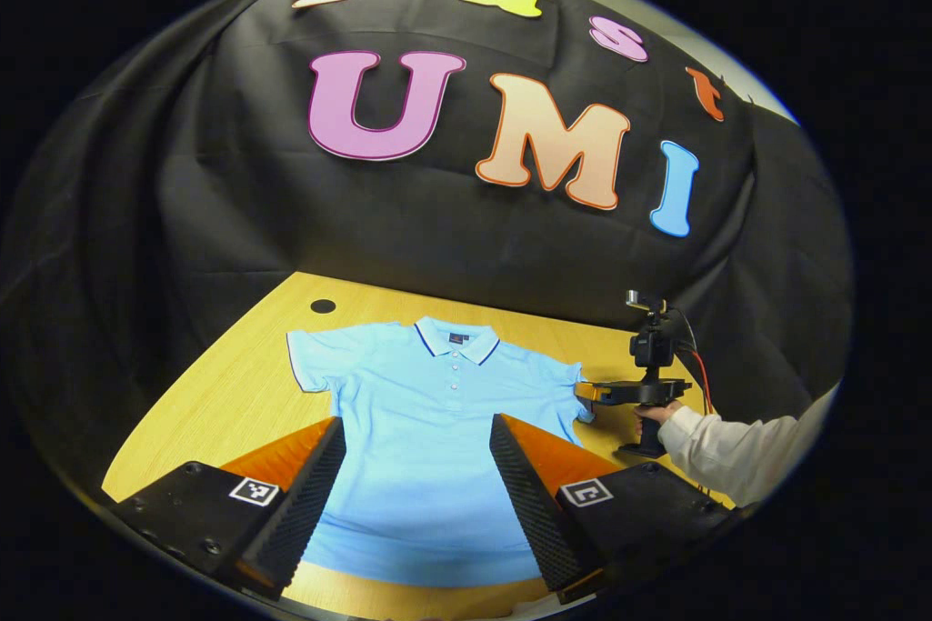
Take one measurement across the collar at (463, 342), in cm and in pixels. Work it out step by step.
True span ≈ 14.1 cm
Edge pixels: (419, 335), (496, 347)
Span in the image = √((496 − 419)² + (347 − 335)²) = 78 px
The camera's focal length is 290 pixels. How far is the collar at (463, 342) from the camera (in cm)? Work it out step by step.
Distance = focal length × true span / span in the image = 290 × 14.1 / 78 = 52.4 cm
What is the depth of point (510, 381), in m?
0.444
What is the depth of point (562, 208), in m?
0.521
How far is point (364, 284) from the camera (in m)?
0.663
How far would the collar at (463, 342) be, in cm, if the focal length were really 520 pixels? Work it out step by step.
Distance = focal length × true span / span in the image = 520 × 14.1 / 78 = 94.0 cm
